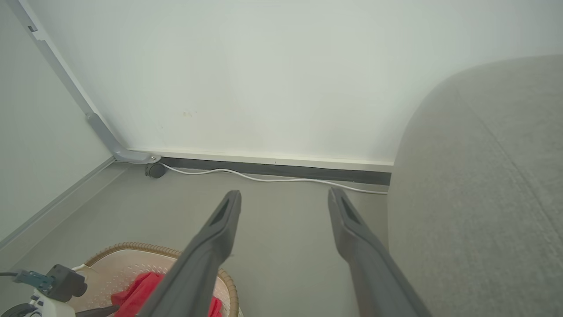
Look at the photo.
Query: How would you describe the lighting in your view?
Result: Bright and fairly even.
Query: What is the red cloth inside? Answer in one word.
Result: Basket
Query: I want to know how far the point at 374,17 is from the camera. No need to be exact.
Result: 0.39 m.
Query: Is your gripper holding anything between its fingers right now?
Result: No, it's empty.
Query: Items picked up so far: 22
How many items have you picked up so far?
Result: I have picked up 22 items so far.
